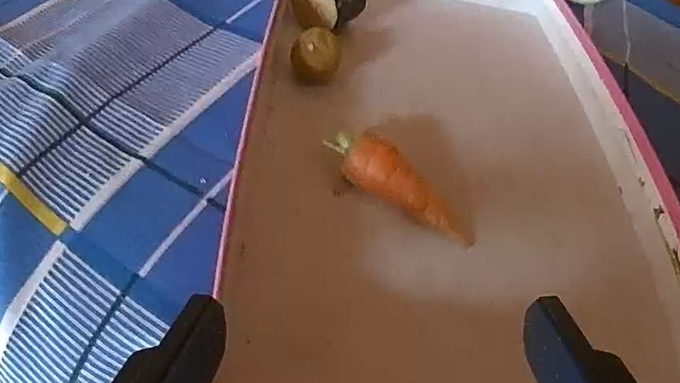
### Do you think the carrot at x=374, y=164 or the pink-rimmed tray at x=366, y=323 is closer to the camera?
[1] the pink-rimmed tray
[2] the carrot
[1]

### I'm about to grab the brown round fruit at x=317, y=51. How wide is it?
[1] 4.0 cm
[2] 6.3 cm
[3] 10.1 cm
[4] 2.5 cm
[4]

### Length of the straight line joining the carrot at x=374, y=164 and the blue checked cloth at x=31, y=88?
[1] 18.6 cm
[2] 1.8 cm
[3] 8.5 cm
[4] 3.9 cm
[1]

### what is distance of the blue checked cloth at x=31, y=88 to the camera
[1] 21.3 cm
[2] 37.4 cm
[1]

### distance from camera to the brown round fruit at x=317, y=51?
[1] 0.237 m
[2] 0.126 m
[1]

